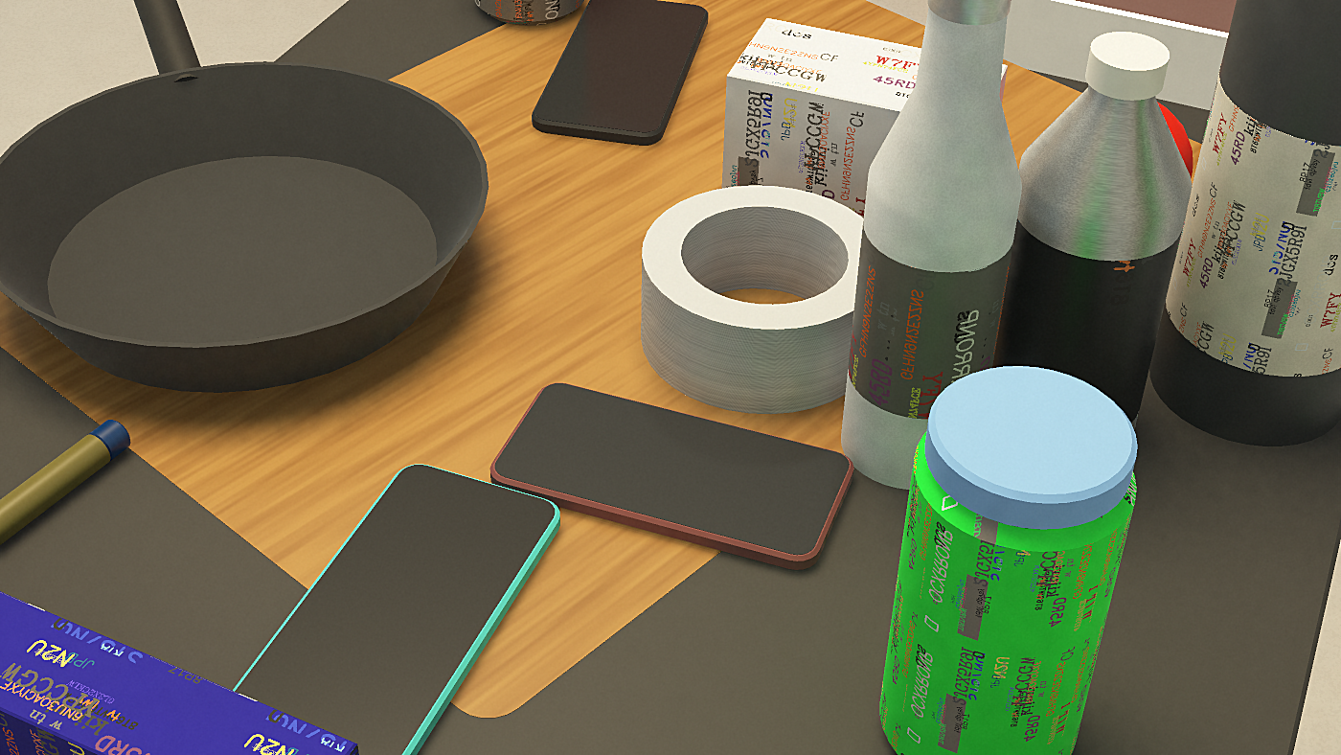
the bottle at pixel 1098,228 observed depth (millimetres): 725
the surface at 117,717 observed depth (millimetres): 638
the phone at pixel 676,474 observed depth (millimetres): 782
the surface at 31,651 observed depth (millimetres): 661
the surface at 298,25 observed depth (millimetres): 2543
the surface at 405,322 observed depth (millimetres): 856
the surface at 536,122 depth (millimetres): 1000
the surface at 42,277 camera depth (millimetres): 883
